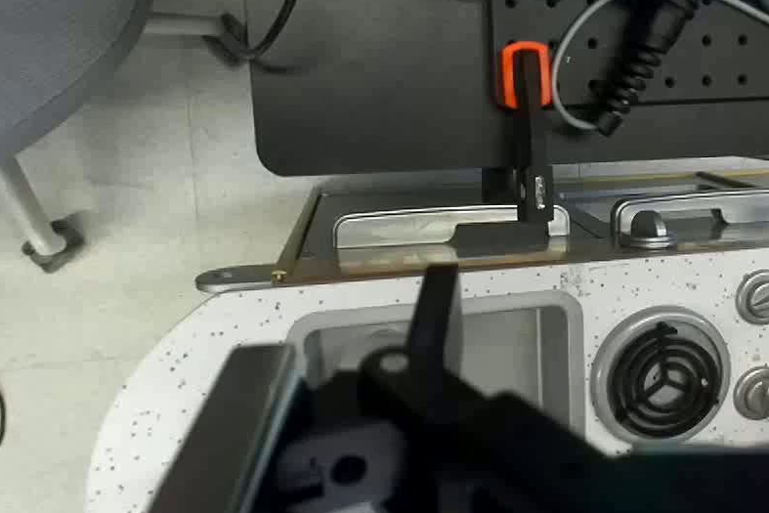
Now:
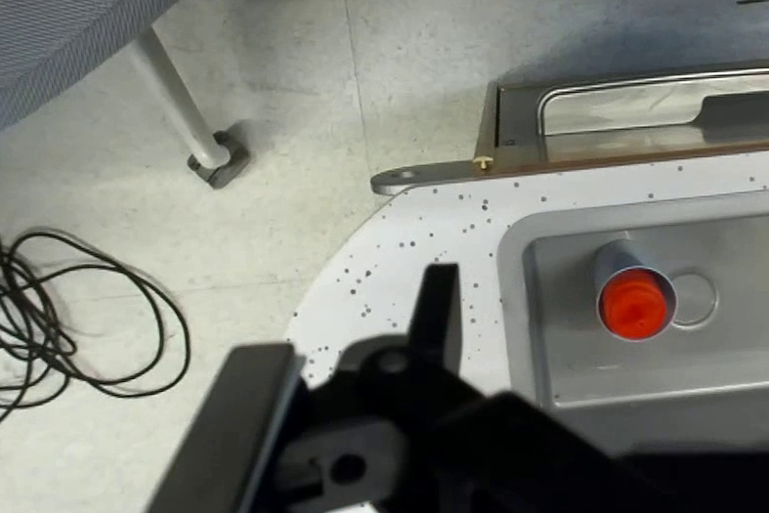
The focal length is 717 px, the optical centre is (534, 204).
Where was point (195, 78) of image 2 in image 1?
[36, 171]
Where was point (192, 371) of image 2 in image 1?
[6, 447]
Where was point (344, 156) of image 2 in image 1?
[177, 245]
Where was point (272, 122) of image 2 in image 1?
[109, 213]
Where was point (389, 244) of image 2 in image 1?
[203, 333]
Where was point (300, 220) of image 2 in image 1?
[130, 302]
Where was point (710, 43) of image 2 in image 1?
hidden
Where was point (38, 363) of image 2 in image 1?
out of view
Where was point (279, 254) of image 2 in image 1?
[107, 333]
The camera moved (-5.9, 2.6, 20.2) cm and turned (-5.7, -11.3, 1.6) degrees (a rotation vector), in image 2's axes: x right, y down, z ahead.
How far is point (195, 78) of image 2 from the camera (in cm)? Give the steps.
Same point in image 1: (36, 171)
Lens distortion: small
Without the rotation = (36, 171) rotated by (5.7, 11.3, -1.6) degrees = (218, 117)
Parallax in y = 117 − 78 = 39 px
Pixels from centre = 117 − 204 = -87 px
Depth = (focal length × move down − pixels from centre × move ahead) / parallax = (717 × 2.6 − (-87) × 20.2) / 39 = (1864.2 − (-1757.4)) / 39 = 3621.6 / 39 = 92.9 cm
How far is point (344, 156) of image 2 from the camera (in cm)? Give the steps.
Same point in image 1: (177, 245)
Lens distortion: small
Without the rotation = (177, 245) rotated by (5.7, 11.3, -1.6) degrees = (340, 180)
Parallax in y = 180 − 156 = 24 px
Pixels from centre = 180 − 204 = -24 px
Depth = (focal length × move down − pixels from centre × move ahead) / parallax = (717 × 2.6 − (-24) × 20.2) / 24 = (1864.2 − (-484.8)) / 24 = 2349 / 24 = 97.9 cm
